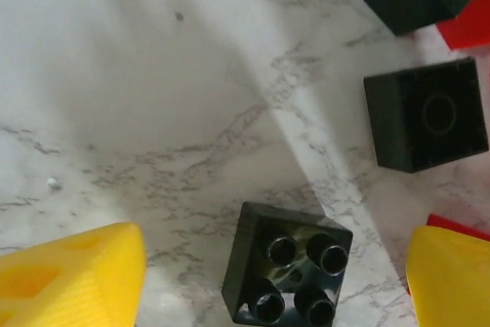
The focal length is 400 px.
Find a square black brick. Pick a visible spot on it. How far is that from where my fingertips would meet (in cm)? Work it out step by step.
Where the fingertips would meet: at (276, 245), depth ≈ 9.5 cm
Square black brick: at (288, 260), depth ≈ 11.2 cm
Forward = object depth - fingertip depth = 11.2 - 9.5 = 1.7 cm
Right of the fingertips ≈ 0.4 cm
Down from the fingertips ≈ 1.0 cm
Distance = √(forward² + right² + down²) = √(1.7² + 0.4² + 1.0²) = 2.0 cm
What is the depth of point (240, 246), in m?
0.122
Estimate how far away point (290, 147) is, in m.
0.136
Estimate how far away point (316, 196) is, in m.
0.139
